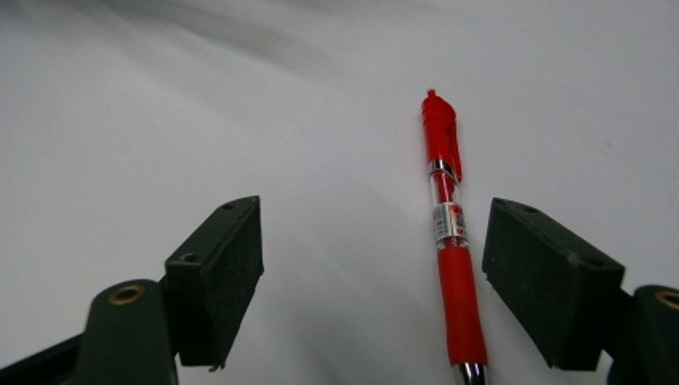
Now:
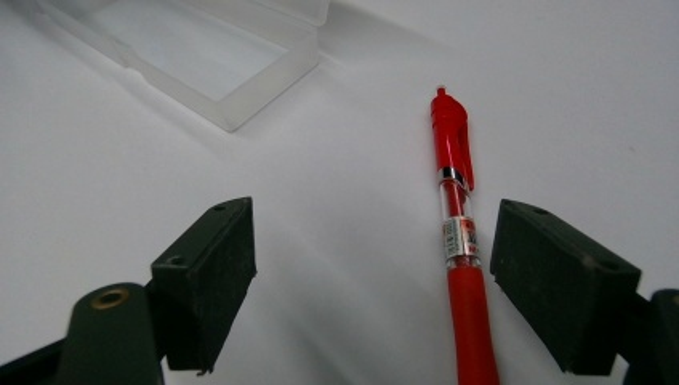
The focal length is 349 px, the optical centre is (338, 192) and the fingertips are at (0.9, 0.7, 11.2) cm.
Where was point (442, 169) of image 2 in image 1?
[432, 161]
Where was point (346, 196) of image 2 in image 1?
[343, 188]
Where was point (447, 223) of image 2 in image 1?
[437, 209]
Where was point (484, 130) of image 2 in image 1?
[472, 129]
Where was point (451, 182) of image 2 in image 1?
[440, 172]
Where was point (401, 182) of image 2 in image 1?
[394, 174]
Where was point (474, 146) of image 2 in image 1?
[463, 143]
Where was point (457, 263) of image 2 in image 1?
[446, 244]
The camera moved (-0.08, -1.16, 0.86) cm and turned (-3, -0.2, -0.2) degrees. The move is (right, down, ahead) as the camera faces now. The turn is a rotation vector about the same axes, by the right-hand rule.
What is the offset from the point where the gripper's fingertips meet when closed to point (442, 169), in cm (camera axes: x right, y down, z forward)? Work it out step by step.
Same point in image 1: (432, 161)
Lens distortion: small
With the camera's turn undone = (432, 161) rotated by (3, 0.2, 0.2) degrees = (434, 143)
Shift in y = 143 - 169 = -26 px
Pixels from centre = 143 - 192 = -49 px
Depth = (focal length * move down - pixels from centre * move ahead) / shift = (349 * (-1.16) - (-49) * 0.86) / (-26) = (-404.84 - (-42.14)) / (-26) = -362.7 / (-26) = 13.9 cm
Right of the camera = (x - centre x) * depth / focal length = (442 - 338) * 13.9 / 349 = 4.1 cm
Down from the camera = (y - centre y) * depth / focal length = (169 - 192) * 13.9 / 349 = -0.9 cm
From the fingertips = (right, down, depth) - fingertips = (4.1, -0.9, 13.9) - (0.9, 0.7, 11.2) = (3.2, -1.6, 2.7) cm
Between the fingers? no
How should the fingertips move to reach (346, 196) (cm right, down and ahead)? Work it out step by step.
Same point in image 1: (343, 188)
Lens distortion: small
With the camera's turn undone = (343, 188) rotated by (3, 0.2, 0.2) degrees = (344, 170)
Shift in y = 170 - 196 = -26 px
Pixels from centre = 170 - 192 = -22 px
Depth = (focal length * move down - pixels from centre * move ahead) / shift = (349 * (-1.16) - (-22) * 0.86) / (-26) = (-404.84 - (-18.92)) / (-26) = -385.92 / (-26) = 14.8 cm
Right of the camera = (x - centre x) * depth / focal length = (346 - 338) * 14.8 / 349 = 0.3 cm
Down from the camera = (y - centre y) * depth / focal length = (196 - 192) * 14.8 / 349 = 0.2 cm
From the fingertips = (right, down, depth) - fingertips = (0.3, 0.2, 14.8) - (0.9, 0.7, 11.2) = (-0.6, -0.5, 3.6) cm
Between the fingers? no
